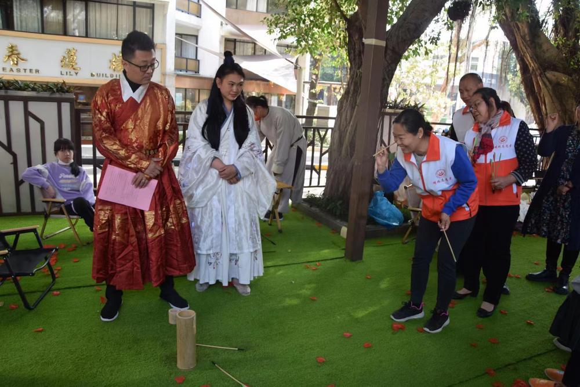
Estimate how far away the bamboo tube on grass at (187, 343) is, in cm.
239.8
